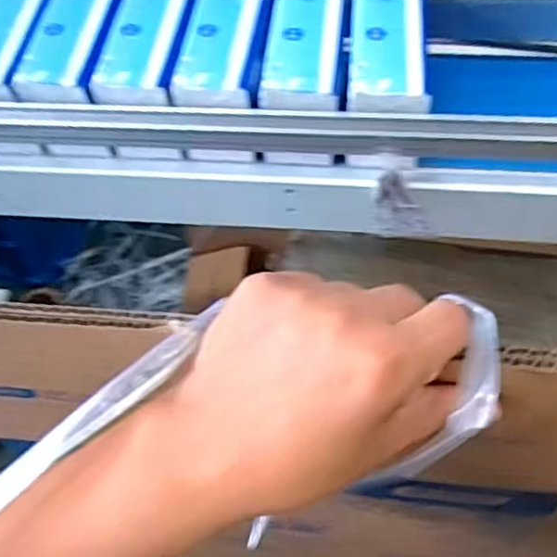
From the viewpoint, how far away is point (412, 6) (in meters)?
0.567

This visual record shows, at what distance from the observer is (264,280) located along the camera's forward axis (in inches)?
9.23

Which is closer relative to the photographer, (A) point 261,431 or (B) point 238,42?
(A) point 261,431

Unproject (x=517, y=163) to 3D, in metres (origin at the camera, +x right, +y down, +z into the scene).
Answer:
(0.212, -0.102, 0.579)

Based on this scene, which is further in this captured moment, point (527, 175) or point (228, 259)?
point (228, 259)

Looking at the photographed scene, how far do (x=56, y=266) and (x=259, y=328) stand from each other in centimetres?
143.3

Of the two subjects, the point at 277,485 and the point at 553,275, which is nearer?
the point at 277,485

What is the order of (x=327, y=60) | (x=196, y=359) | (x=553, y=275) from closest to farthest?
(x=196, y=359)
(x=327, y=60)
(x=553, y=275)

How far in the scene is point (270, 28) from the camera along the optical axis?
1.876 ft

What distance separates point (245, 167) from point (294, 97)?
0.316 feet

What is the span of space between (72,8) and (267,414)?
1.641ft

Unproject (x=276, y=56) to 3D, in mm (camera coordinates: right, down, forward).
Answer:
(-1, -184, 548)

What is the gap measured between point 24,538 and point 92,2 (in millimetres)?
506

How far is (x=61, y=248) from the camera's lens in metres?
1.545

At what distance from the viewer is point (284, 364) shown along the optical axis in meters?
0.219

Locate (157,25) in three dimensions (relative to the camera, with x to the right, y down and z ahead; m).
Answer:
(-0.106, -0.220, 0.576)

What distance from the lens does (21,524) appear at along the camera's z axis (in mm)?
222

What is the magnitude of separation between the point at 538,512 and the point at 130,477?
279mm

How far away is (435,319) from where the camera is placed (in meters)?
0.226

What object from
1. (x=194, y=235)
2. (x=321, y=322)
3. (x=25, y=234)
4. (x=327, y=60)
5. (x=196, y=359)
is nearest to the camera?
(x=321, y=322)

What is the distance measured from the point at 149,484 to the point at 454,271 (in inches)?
32.23

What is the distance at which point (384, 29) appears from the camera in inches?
21.85

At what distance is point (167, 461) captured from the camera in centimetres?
22.7
